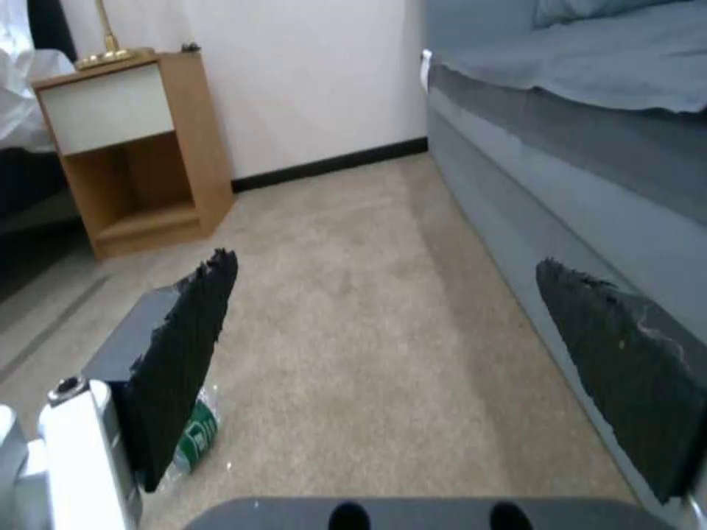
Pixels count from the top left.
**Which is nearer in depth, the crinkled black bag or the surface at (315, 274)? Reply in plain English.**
I don't see any crinkled black bag in this image.

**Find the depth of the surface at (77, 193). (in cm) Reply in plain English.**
The surface at (77, 193) sits 114.4 centimeters from the camera.

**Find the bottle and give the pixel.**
(196, 433)

